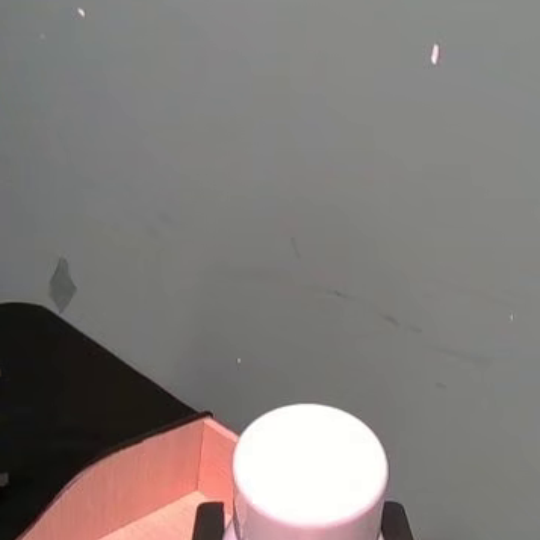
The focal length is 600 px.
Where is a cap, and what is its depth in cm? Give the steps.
Location: (309, 463)
Endpoints: (235, 495), (383, 495)
Apparent size = 383 − 235 = 148 px
True size ≈ 3.1 cm
Depth = focal length × true size ÷ apparent size = 600 × 3.1 ÷ 148 = 12.6 cm
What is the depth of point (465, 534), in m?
0.45
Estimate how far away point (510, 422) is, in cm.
40.5
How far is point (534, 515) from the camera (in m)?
0.41
